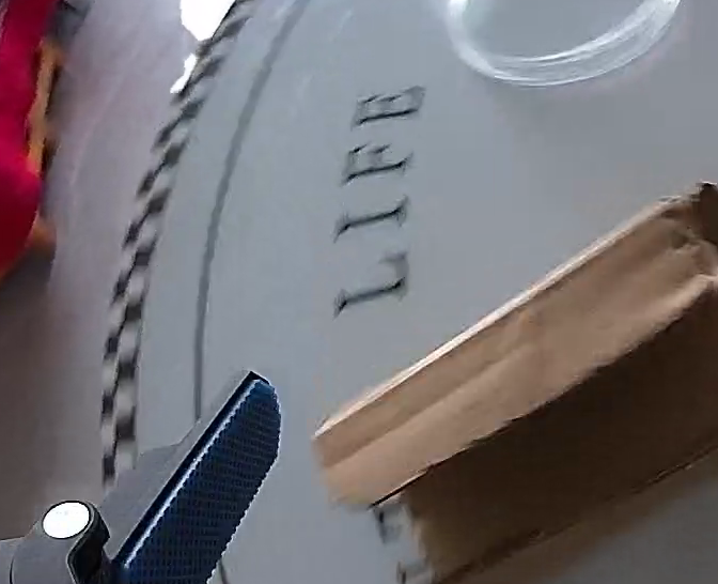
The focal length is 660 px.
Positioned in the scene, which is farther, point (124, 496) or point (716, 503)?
point (716, 503)

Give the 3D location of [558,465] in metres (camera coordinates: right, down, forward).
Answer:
(0.041, 0.038, 0.135)

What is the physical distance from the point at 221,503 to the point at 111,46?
1.54 meters

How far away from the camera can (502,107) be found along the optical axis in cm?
19.7

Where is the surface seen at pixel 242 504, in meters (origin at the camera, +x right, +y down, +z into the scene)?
(-0.021, 0.035, 0.106)

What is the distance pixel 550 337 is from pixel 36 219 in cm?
123.3

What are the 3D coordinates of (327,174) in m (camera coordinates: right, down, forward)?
(-0.011, -0.040, 0.226)

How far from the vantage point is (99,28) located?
1.51m

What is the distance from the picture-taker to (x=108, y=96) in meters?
1.29

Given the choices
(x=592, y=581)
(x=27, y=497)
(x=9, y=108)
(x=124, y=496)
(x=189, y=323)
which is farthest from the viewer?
(x=9, y=108)

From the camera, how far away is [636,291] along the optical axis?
11.4 cm

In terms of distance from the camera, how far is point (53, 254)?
1.16m

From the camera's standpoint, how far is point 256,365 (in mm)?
212

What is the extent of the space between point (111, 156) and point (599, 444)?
1.20m

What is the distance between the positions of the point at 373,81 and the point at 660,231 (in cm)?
14.6

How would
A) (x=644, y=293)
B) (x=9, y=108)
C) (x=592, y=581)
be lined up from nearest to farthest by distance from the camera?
(x=644, y=293), (x=592, y=581), (x=9, y=108)

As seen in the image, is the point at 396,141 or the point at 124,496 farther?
the point at 396,141

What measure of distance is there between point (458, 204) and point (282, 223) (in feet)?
0.22

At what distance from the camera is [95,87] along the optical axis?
1352 millimetres

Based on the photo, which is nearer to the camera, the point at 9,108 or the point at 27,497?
the point at 27,497

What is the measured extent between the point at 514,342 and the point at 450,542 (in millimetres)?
55

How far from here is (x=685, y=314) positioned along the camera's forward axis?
112 millimetres

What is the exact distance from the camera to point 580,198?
0.17m
